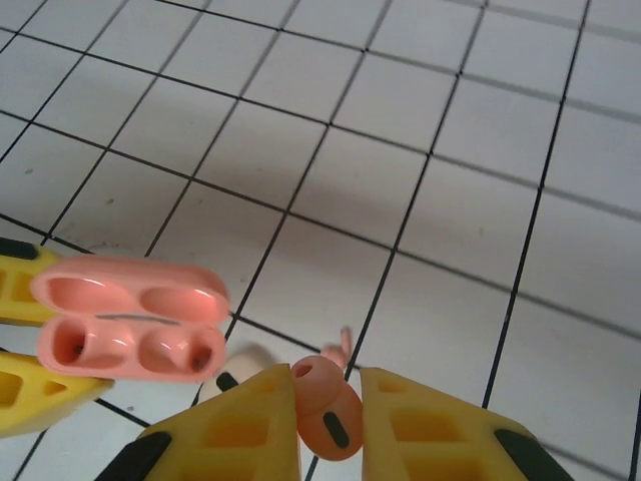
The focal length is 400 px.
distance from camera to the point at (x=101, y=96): 0.419 m.
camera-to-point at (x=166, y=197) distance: 0.368 m.
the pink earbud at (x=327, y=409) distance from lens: 0.080 m.
